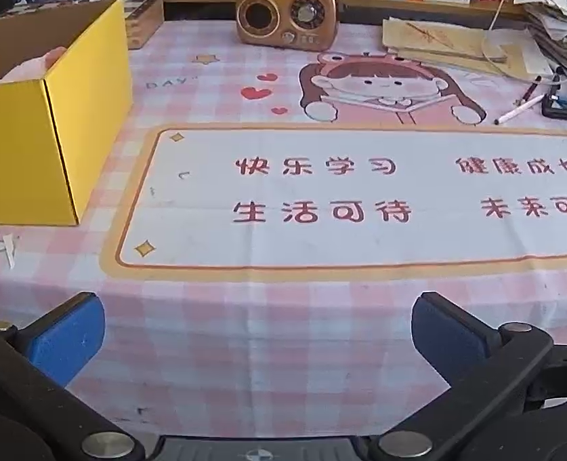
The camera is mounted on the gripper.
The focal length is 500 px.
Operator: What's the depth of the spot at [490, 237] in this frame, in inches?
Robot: 14.0 in
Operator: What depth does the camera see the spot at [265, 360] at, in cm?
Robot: 33.4 cm
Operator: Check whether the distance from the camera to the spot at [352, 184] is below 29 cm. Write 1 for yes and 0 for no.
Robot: 0
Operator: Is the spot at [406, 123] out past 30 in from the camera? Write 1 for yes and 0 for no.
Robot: 0
